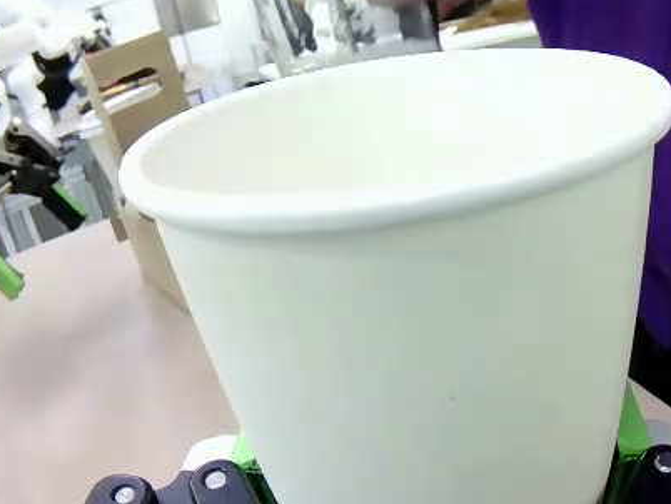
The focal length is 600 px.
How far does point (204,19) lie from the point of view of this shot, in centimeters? About 558.0 cm.
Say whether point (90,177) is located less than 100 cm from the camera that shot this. Nope.
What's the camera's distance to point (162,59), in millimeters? About 471 mm.
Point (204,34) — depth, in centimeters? About 563.4 cm.
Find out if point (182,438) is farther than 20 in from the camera Nope.
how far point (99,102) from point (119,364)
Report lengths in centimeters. About 20.0 cm.
